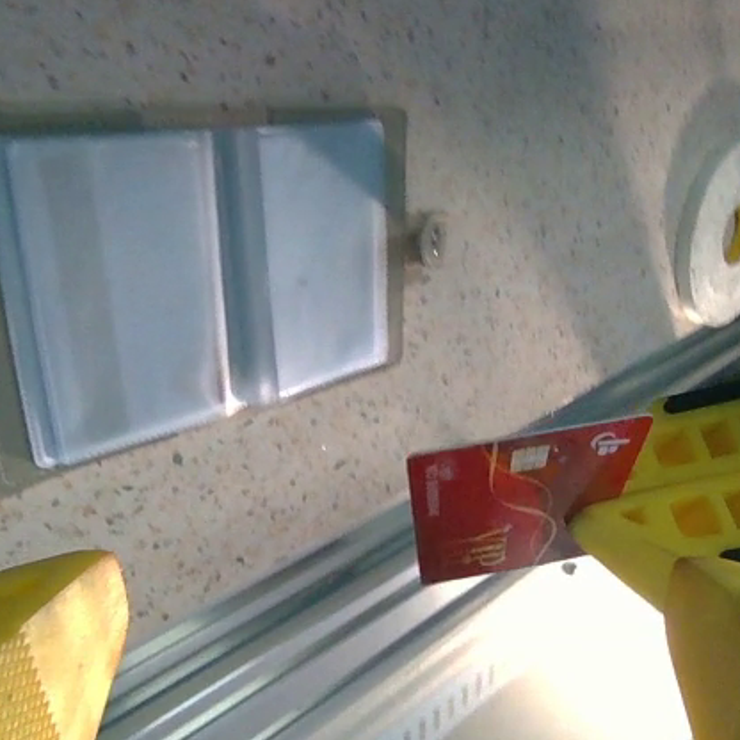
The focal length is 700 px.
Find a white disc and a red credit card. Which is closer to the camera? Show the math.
White disc: pixel (724, 232), depth: about 45.8 cm
Red credit card: pixel (523, 490), depth: about 16.7 cm
Depths: 16.7 < 45.8
Closer to the camera: red credit card
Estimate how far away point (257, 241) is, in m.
0.23
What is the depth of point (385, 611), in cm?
33.3
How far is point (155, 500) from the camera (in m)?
0.24
